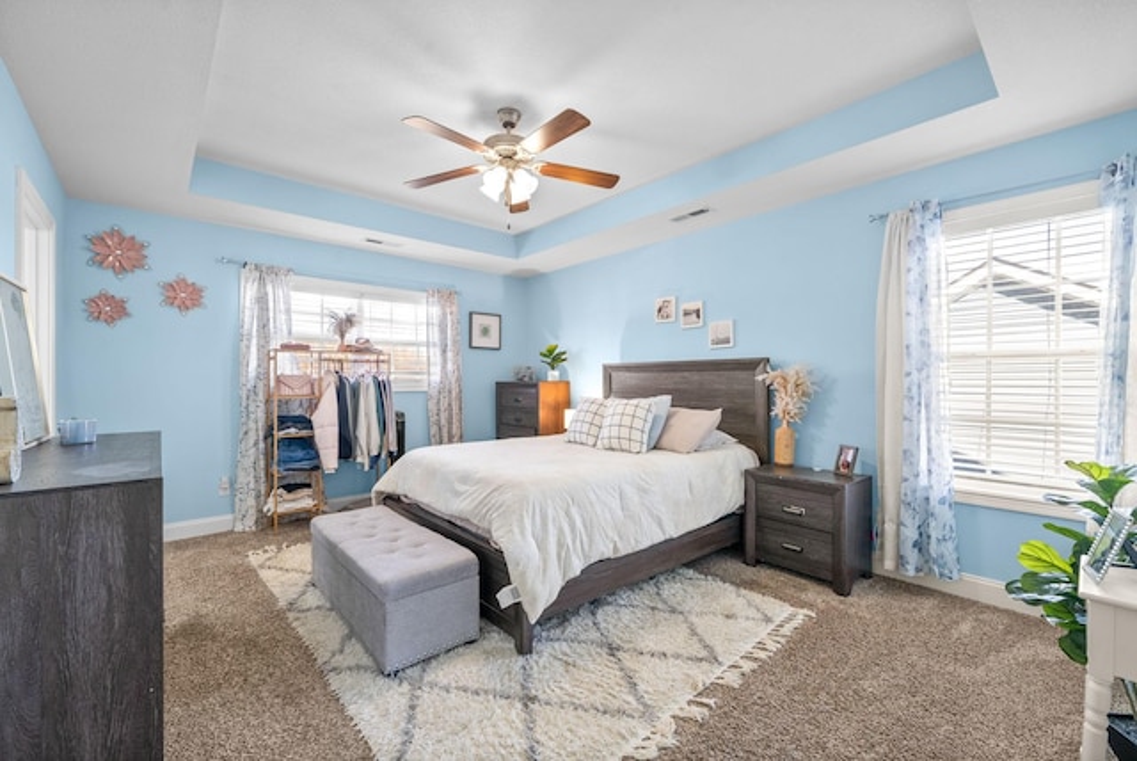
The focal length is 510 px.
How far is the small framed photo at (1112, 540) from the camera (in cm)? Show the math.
Edge pixels: (1136, 508), (1094, 581)
True size ≈ 23.0 cm
Size in pixels = √((1136 - 1094)² + (581 - 508)²) = 84 px
Depth = focal length · true size / size in pixels = 510 · 23.0 / 84 = 139.6 cm
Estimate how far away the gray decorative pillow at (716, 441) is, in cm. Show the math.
Edge pixels: (695, 450), (736, 439)
True size ≈ 31.6 cm
Size in pixels = √((736 - 695)² + (450 - 439)²) = 42 px
Depth = focal length · true size / size in pixels = 510 · 31.6 / 42 = 383.7 cm
